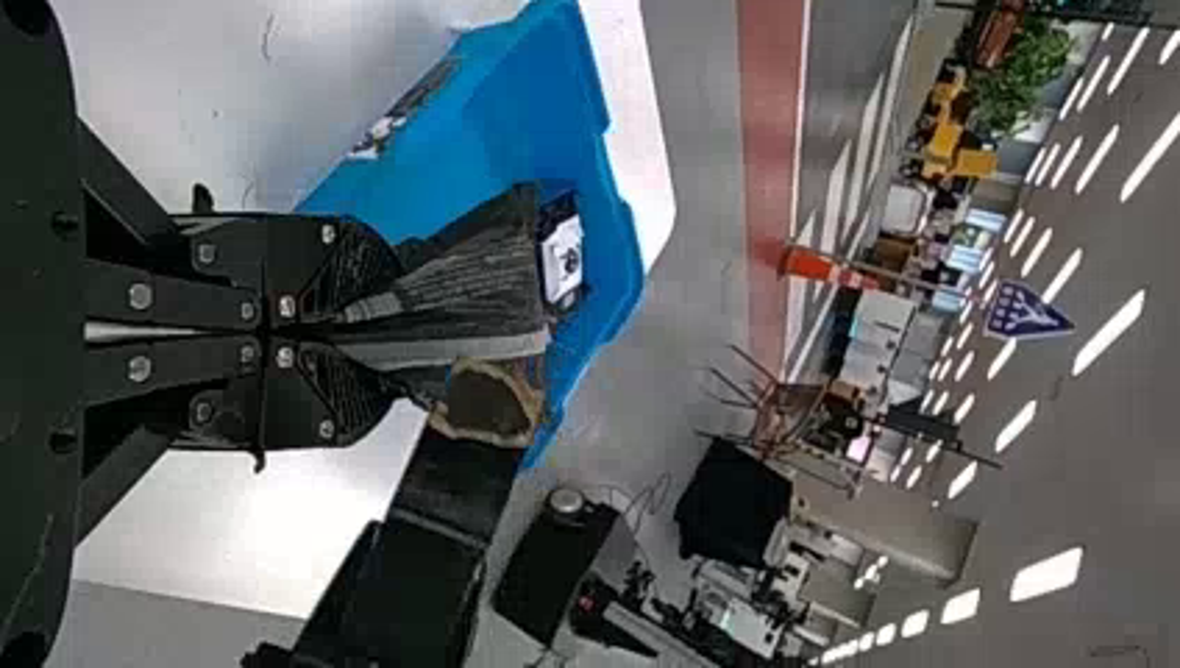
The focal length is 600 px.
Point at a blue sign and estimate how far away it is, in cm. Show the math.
Location: (1022, 318)
Endpoints: (1029, 290), (1029, 338)
Span in pixels = 338 - 290 = 48 px
True span ≈ 32.2 cm
Distance from the camera = focal length * true span / span in pixels = 600 * 32.2 / 48 = 402.5 cm
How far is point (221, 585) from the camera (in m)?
0.384
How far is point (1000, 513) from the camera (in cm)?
578.4
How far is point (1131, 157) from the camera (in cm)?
609.5
